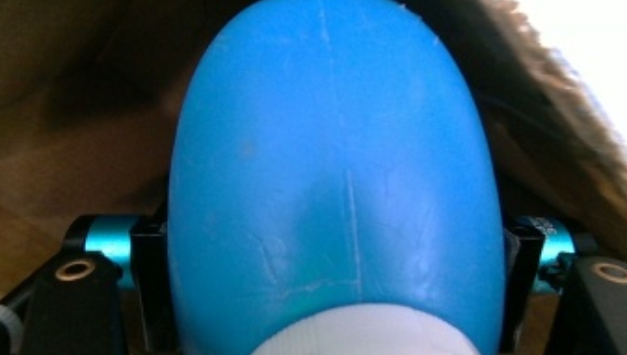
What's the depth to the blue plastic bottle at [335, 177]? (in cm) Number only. 6.7
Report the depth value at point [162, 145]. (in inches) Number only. 7.0
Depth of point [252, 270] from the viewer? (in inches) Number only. 2.6
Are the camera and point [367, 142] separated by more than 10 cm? no
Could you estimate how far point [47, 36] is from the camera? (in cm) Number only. 11.0
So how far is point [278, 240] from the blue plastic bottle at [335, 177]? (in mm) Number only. 14
